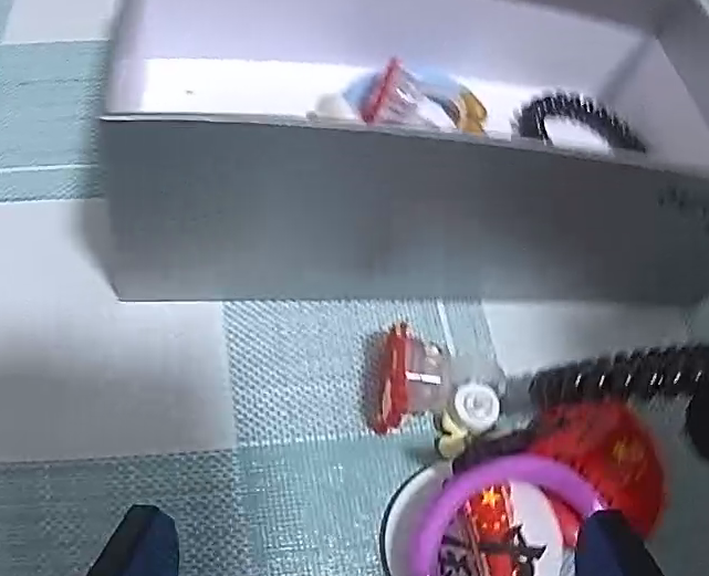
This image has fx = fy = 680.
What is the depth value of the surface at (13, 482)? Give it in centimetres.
13.3 centimetres.
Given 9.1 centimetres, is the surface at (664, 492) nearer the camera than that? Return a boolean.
False
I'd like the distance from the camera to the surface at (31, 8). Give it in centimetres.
21.5 centimetres.
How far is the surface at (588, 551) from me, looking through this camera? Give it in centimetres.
10.3 centimetres.
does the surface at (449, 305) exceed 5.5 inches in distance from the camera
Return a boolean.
True
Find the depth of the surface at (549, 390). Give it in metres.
0.151 metres.
